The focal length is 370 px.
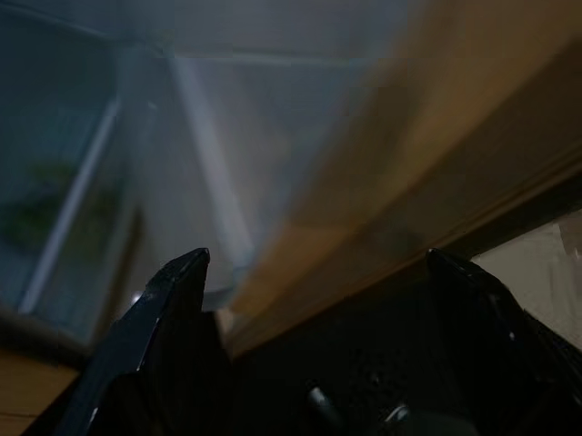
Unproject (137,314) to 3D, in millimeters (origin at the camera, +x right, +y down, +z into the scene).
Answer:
(-33, 20, 76)

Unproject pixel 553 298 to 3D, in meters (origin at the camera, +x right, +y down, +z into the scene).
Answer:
(0.662, 0.209, 0.948)

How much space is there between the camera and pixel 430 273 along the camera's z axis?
10.7cm

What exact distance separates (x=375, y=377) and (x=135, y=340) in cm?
77.1

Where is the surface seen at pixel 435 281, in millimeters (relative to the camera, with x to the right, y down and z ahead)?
(39, 18, 104)

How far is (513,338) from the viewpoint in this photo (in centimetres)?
7.2

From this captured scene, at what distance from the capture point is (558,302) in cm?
94.7

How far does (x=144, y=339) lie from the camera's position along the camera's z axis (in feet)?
0.225

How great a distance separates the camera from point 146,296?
0.081 metres

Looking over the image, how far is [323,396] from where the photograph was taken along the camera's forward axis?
722mm

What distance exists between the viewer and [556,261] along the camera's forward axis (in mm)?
1002

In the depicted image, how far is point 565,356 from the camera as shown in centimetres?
6.9

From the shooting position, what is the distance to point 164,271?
0.094 metres

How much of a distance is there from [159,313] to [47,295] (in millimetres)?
526
